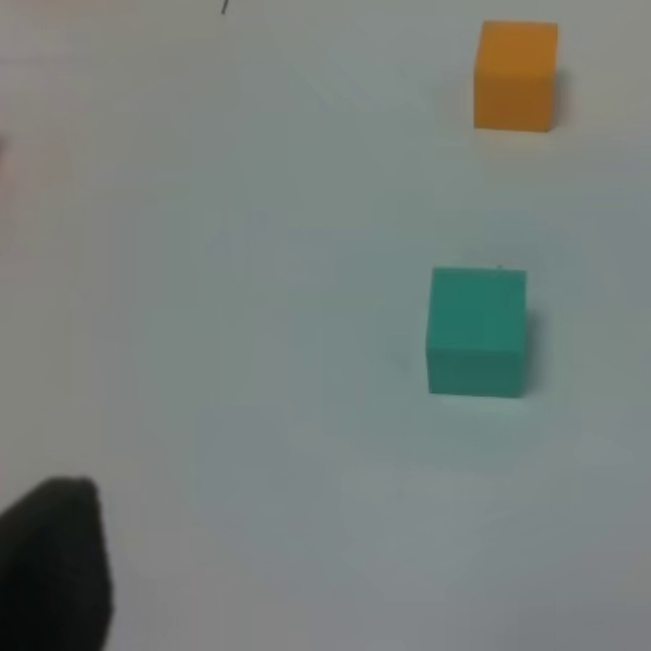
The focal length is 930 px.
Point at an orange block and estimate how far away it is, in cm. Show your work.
Location: (516, 74)
Endpoints: (511, 129), (518, 22)
Span in pixels = √((518 - 511)² + (129 - 22)²) = 107 px
Actual span ≈ 5.6 cm
Distance = focal length · actual span / span in pixels = 930 · 5.6 / 107 = 48.7 cm
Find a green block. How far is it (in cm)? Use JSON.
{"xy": [477, 331], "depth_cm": 38.8}
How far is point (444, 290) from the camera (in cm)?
40.0
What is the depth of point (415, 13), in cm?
57.5
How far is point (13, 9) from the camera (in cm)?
60.0
